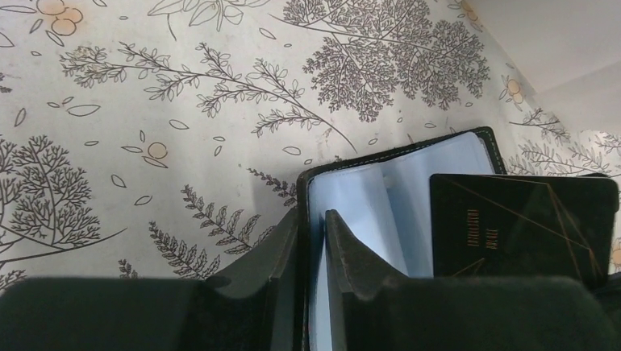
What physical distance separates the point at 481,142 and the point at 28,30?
223 mm

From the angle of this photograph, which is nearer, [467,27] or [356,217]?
[356,217]

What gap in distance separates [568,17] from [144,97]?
211mm

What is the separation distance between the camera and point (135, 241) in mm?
139

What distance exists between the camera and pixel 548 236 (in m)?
0.108

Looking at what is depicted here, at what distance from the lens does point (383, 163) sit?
17.4cm

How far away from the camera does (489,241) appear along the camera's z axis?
11.8cm

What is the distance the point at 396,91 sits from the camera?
0.616 feet

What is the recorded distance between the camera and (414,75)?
0.193 meters

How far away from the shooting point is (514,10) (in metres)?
0.194

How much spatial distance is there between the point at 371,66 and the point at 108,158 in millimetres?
133

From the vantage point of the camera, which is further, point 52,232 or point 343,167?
point 343,167

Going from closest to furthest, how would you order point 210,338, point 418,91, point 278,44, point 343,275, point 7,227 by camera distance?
point 210,338
point 343,275
point 7,227
point 278,44
point 418,91

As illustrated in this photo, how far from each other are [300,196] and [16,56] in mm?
125

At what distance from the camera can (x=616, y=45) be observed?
0.165 m

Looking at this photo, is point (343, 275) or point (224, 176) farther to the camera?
point (224, 176)

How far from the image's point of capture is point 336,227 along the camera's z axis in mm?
118

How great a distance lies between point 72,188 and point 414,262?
151 millimetres

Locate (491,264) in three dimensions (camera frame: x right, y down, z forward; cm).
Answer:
(6.4, 3.1, 12.0)

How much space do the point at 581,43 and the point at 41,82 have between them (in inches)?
10.03

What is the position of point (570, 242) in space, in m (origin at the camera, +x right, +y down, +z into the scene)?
(0.081, 0.021, 0.105)

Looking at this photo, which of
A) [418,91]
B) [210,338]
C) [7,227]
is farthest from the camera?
[418,91]

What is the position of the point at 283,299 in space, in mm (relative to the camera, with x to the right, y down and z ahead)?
(-6, 28, 78)
